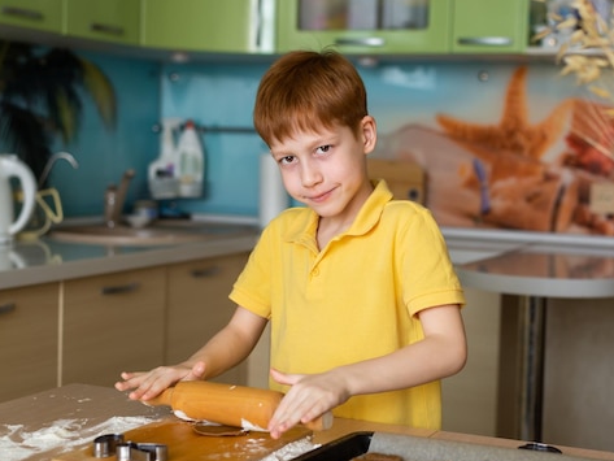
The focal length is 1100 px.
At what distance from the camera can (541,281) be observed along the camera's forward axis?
2.50 m

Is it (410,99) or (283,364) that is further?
(410,99)

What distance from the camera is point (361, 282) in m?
1.52

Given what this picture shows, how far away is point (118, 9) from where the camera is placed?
3.18 meters

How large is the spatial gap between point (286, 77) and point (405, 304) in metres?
0.35

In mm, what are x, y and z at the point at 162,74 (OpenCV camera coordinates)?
(-501, -542, 3823)

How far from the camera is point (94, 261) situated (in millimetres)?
2521

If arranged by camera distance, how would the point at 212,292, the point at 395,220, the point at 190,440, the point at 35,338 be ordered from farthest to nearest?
1. the point at 212,292
2. the point at 35,338
3. the point at 395,220
4. the point at 190,440

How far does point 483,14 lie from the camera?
3109mm

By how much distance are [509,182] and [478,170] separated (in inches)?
4.1

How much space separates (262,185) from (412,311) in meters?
2.13

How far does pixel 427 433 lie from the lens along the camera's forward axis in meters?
1.27

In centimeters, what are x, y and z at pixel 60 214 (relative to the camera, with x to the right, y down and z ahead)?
(-70, -4, 310)

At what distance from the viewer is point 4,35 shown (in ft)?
9.87

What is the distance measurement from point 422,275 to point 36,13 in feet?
5.61

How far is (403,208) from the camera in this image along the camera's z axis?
1.52 metres

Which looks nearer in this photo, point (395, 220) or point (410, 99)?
point (395, 220)

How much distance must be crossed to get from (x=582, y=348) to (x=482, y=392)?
564 mm

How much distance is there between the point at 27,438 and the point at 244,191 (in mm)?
2550

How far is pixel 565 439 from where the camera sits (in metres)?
3.26

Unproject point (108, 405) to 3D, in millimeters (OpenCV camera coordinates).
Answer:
(-253, 223, 1398)

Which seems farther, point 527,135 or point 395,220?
point 527,135

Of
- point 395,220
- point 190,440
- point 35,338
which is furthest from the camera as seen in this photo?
point 35,338
